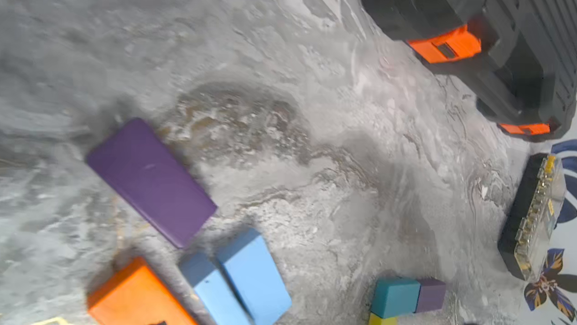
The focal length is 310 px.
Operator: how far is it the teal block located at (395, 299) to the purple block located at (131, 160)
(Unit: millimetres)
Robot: They're about 259 millimetres apart.
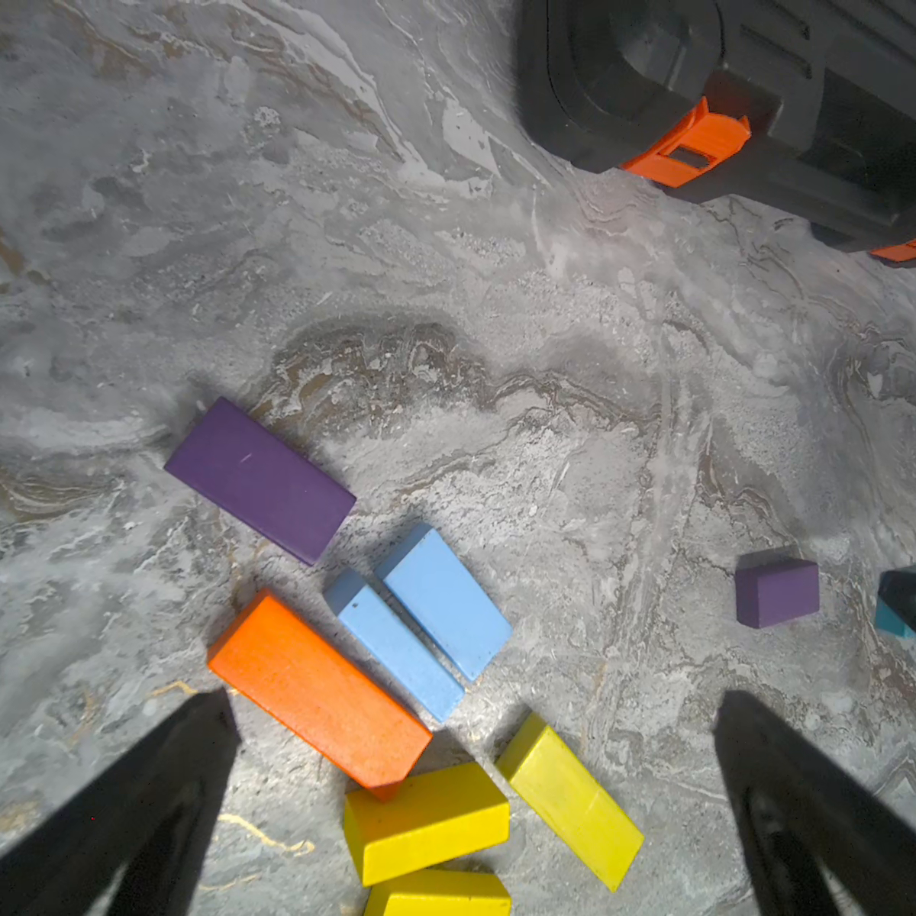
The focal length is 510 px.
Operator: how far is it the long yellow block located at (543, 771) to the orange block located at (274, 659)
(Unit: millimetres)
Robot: They're about 134 millimetres apart.
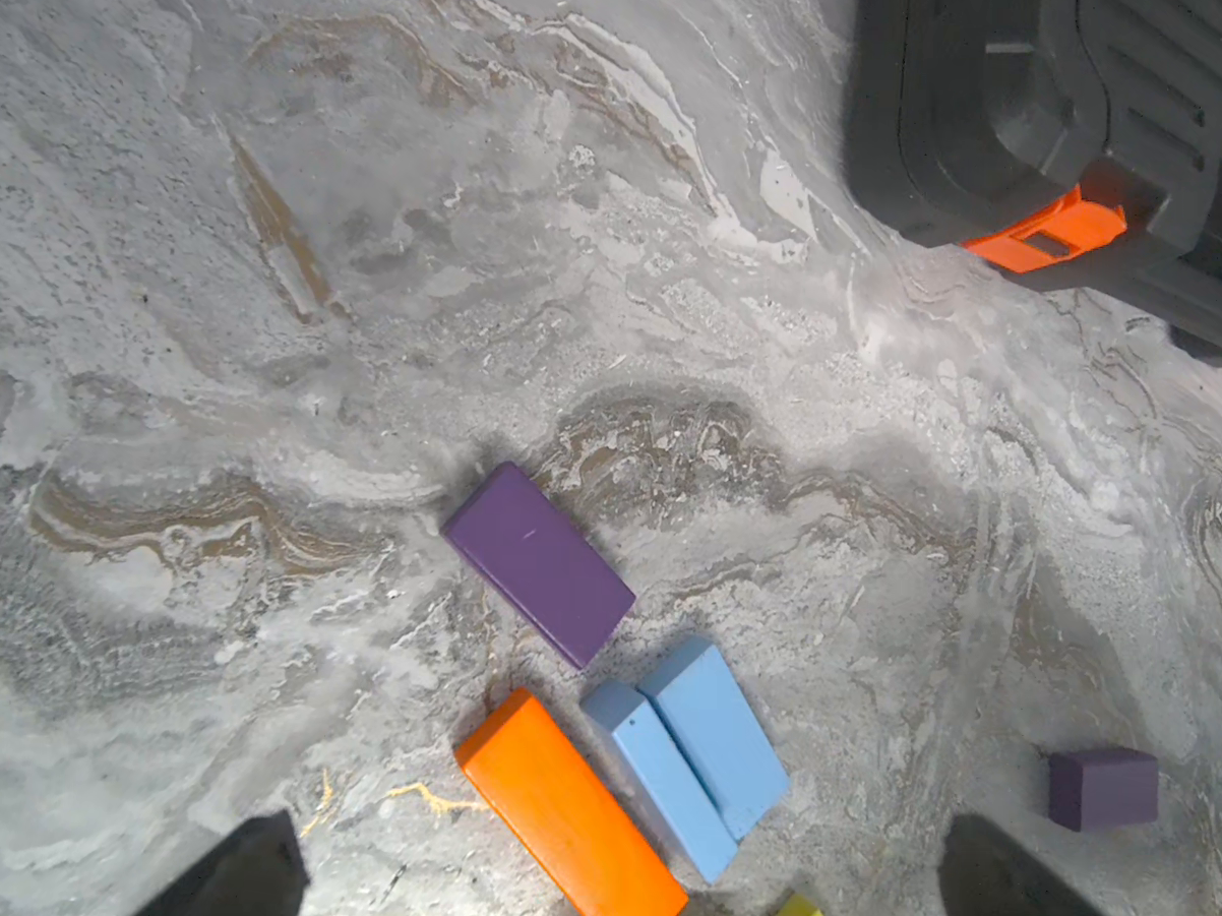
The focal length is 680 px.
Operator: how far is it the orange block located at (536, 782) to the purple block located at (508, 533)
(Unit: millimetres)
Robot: They're about 71 millimetres apart.
